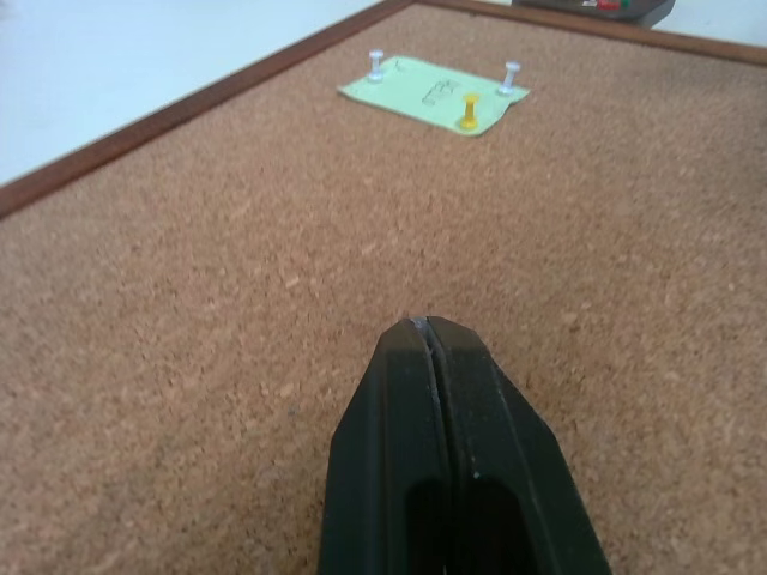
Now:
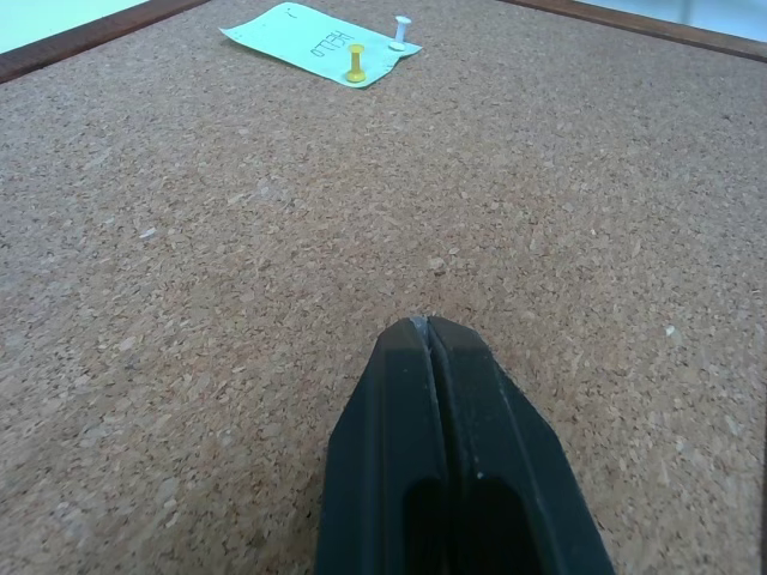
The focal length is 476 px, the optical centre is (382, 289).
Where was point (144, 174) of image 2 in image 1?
[283, 224]
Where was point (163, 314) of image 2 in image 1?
[315, 362]
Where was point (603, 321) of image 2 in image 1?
[753, 385]
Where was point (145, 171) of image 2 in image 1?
[284, 222]
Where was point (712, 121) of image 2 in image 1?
out of view
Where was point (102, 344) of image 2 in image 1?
[263, 389]
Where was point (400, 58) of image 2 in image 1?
[510, 103]
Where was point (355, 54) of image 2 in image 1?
[470, 104]
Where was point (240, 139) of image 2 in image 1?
[365, 189]
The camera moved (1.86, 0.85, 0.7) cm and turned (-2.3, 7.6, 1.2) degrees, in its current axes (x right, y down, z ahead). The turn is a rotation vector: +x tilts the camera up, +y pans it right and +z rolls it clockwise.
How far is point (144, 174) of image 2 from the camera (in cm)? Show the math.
In image 1: (283, 224)
Lens distortion: small
Corrected for the turn = (283, 224) rotated by (2.3, -7.6, -1.2) degrees = (212, 204)
Shift in x = 212 − 144 = 68 px
Pixels from centre = 212 − 382 = -170 px
Depth = (focal length × move right − pixels from centre × move ahead) / shift = (476 × 1.86 − (-170) × 0.7) / 68 = (885.36 − (-119)) / 68 = 1004.36 / 68 = 14.8 cm
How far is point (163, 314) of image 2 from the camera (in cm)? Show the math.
In image 1: (315, 362)
Lens distortion: small
Corrected for the turn = (315, 362) rotated by (2.3, -7.6, -1.2) degrees = (251, 346)
Shift in x = 251 − 163 = 88 px
Pixels from centre = 251 − 382 = -131 px
Depth = (focal length × move right − pixels from centre × move ahead) / shift = (476 × 1.86 − (-131) × 0.7) / 88 = (885.36 − (-91.7)) / 88 = 977.06 / 88 = 11.1 cm
